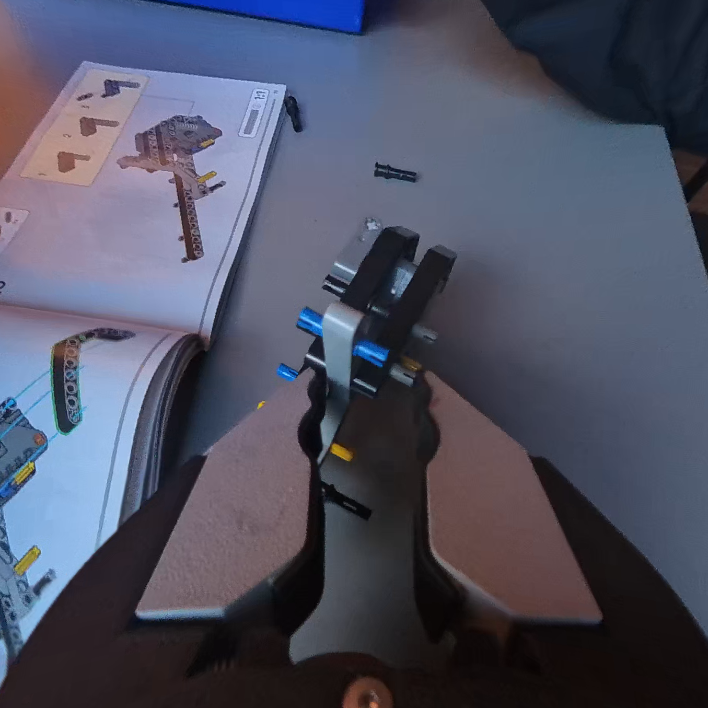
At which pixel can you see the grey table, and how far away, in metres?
[549,290], 0.222 metres

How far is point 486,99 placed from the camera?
0.311 meters

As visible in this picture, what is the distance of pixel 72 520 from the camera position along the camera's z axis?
5.04 inches

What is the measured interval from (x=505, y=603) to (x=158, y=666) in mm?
50

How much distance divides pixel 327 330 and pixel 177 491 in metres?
0.055

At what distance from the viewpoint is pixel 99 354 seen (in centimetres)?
15.1

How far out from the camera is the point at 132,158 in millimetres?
255

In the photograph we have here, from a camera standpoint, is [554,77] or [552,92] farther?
[552,92]

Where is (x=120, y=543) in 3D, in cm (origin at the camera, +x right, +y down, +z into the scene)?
(-4.1, 3.4, 7.1)

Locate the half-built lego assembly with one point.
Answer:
[372, 314]

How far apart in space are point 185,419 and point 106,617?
0.389ft

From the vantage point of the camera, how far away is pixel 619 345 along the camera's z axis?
0.672 feet

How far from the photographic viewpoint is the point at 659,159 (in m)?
0.288

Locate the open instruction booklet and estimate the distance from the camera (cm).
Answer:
(104, 214), 23.0 cm

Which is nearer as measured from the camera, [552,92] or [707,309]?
[707,309]

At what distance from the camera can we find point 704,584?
0.477 feet

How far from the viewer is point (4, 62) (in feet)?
0.971

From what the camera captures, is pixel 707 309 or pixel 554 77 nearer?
pixel 707 309

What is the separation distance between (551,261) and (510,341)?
0.061 metres

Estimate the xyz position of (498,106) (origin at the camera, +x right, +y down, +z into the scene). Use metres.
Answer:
(0.099, -0.163, 0.307)

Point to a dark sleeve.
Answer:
(684,19)
